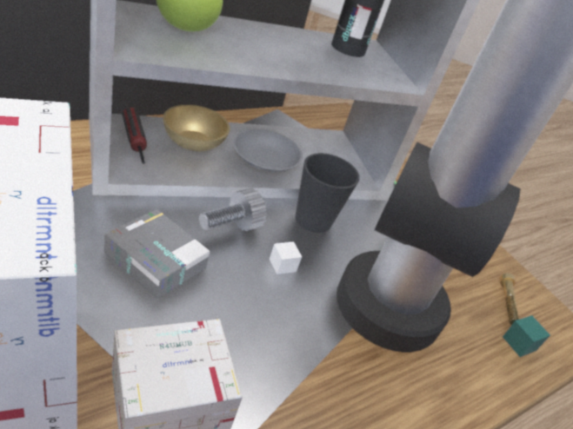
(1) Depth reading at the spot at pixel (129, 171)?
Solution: That's 65.1cm.
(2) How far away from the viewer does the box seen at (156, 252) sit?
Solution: It's about 54.5cm away.
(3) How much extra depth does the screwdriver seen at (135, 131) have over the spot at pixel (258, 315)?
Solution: Roughly 12.9cm farther from the camera.
